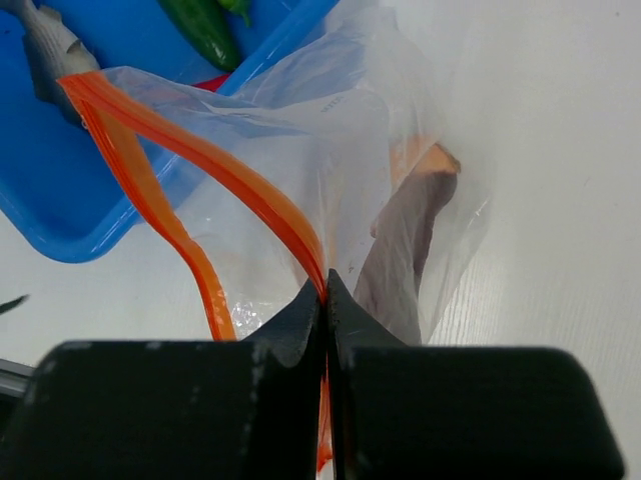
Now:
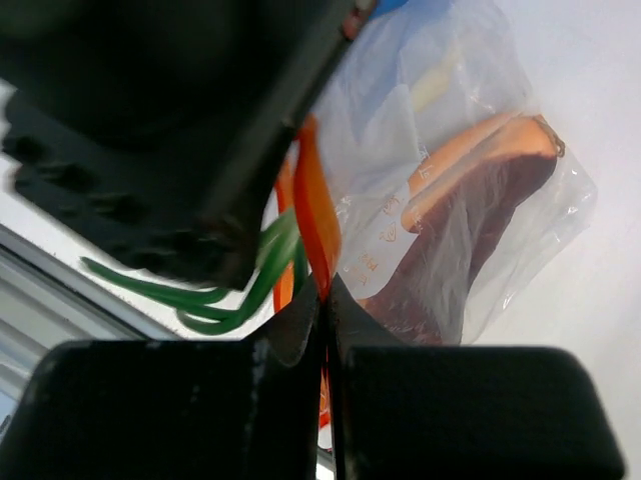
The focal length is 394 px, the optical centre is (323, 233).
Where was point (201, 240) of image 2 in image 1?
moved
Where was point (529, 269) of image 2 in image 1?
[460, 266]
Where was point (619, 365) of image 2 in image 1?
[563, 320]
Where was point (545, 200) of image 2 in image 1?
[453, 205]
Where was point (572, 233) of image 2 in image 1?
[485, 224]
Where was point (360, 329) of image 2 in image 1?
on the gripper
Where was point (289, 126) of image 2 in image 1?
moved
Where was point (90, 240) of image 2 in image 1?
moved
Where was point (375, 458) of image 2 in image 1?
on the gripper
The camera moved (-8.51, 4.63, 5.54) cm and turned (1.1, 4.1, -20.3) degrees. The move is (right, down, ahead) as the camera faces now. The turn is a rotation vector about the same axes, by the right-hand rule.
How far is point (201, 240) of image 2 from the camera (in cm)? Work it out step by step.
Same point in image 1: it moved, so can't triangulate
Estimated depth ~ 9.5 cm
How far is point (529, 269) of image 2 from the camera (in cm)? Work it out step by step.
Same point in image 1: (460, 266)
Lens distortion: small
Corrected for the turn = (460, 266) rotated by (-1.1, -4.1, 20.3) degrees = (409, 313)
Disparity in x = 409 - 529 = -120 px
Pixels from centre = 409 - 323 = 86 px
Depth = (focal length * move right - pixels from centre * move ahead) / disparity = (394 * (-8.51) - 86 * 5.54) / (-120) = (-3352.94 - 476.44) / (-120) = -3829.38 / (-120) = 31.9 cm
